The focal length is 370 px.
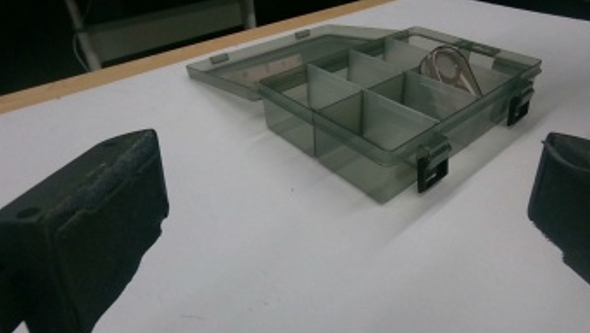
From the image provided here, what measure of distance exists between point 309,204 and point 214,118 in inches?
5.40

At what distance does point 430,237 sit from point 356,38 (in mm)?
331

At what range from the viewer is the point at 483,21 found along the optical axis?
52.8 centimetres

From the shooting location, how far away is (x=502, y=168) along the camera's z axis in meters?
0.248

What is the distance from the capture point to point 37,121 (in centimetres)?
33.1

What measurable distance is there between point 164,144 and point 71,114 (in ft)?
0.363

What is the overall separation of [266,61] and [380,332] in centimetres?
31.9

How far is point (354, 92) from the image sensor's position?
27.2cm

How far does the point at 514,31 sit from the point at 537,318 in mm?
452

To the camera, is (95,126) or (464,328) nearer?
(464,328)

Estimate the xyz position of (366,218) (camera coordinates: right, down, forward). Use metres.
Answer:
(0.042, 0.030, 0.218)

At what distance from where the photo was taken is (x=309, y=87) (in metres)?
0.305

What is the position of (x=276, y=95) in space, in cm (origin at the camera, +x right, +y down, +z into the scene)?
(-1.2, -5.0, 26.5)

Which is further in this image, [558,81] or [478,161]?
[558,81]

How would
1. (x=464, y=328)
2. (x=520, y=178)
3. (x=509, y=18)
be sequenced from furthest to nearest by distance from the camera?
(x=509, y=18)
(x=520, y=178)
(x=464, y=328)

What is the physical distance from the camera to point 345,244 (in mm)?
203

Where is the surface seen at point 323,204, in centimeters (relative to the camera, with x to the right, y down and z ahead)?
(1.8, 2.3, 22.9)

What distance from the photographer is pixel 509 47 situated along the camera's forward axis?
435 millimetres

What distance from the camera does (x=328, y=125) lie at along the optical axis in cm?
23.0

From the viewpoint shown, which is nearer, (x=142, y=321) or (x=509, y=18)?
(x=142, y=321)

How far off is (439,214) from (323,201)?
70 mm

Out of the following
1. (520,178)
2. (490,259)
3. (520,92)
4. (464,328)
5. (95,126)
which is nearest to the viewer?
(464,328)

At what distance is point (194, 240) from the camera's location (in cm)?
21.2
